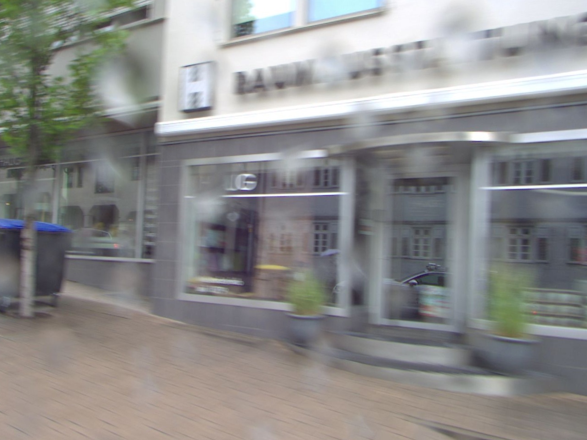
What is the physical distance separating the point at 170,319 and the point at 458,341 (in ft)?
13.7

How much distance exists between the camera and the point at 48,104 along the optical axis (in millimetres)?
6215

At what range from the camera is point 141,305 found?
8016 mm

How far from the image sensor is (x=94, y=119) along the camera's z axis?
7.57 metres

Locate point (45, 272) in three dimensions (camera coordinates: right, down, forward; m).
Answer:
(-3.82, 0.77, 6.59)

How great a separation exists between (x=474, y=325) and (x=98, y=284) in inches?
303

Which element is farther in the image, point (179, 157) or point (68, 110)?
point (179, 157)

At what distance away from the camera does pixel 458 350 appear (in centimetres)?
638

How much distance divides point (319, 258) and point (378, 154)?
486 cm

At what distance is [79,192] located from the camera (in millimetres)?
11781

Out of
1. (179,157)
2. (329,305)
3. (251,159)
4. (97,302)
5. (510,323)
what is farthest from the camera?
(97,302)

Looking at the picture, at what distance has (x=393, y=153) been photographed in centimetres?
596

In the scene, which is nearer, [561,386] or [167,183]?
[561,386]

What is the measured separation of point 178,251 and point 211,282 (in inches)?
30.1

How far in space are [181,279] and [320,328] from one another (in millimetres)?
2481

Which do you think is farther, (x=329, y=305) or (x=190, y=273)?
(x=190, y=273)

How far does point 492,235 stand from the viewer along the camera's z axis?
5.56 metres

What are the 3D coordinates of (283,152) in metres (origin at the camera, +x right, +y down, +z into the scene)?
(-0.16, -0.93, 6.65)

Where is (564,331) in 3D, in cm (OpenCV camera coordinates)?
(289, 117, 518)

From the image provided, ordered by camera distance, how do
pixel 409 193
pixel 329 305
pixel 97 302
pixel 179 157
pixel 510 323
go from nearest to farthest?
pixel 510 323
pixel 329 305
pixel 179 157
pixel 97 302
pixel 409 193

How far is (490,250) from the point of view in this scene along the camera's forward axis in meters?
5.60

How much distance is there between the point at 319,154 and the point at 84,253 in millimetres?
7332

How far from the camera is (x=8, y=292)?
614 cm
